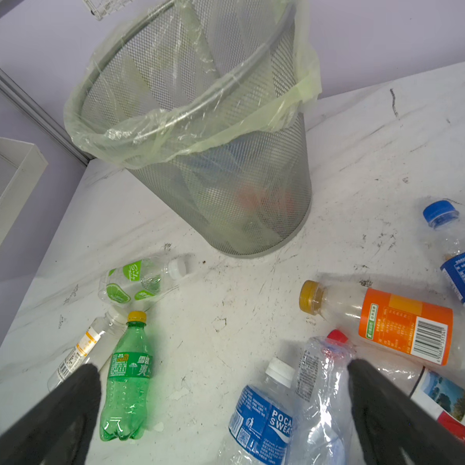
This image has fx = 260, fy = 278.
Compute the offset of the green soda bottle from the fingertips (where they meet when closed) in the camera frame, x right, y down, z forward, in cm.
-12.7, 18.0, 25.8

